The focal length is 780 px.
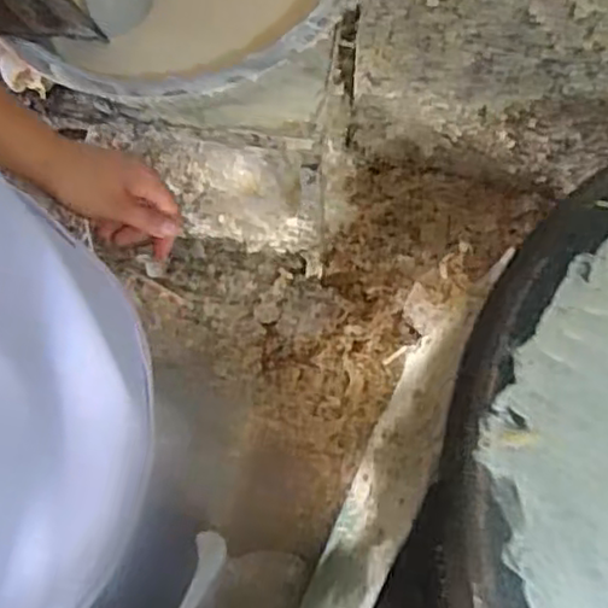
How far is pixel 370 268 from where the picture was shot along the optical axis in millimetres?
1290

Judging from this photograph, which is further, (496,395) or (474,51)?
(474,51)

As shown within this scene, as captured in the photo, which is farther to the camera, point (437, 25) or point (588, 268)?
point (437, 25)

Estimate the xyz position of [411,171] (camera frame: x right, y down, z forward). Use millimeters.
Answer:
(180, -221, 1292)

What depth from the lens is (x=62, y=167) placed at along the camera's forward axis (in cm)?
53.1

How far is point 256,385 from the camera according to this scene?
1306 millimetres

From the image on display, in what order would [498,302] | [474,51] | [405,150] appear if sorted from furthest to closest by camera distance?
[405,150], [474,51], [498,302]

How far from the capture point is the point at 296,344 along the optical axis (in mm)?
1298

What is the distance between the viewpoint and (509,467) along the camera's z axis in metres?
0.551

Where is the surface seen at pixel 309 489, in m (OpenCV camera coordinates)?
(0.008, 0.282, 1.253)

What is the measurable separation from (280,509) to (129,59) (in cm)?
72.7

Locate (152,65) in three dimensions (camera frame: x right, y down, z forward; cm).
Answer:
(-17.2, -27.1, 86.4)

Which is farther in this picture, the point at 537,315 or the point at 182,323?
the point at 182,323

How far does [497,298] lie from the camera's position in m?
0.595

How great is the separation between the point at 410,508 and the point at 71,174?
410 millimetres

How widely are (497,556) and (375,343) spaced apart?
727 mm

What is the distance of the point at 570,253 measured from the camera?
0.591 m

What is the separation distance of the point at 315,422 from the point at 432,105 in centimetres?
52.6

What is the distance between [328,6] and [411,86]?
354mm

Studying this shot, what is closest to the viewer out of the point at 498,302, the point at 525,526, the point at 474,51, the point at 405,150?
the point at 525,526

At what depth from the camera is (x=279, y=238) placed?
3.698 ft

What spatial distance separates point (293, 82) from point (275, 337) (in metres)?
0.518

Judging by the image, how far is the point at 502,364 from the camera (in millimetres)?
573
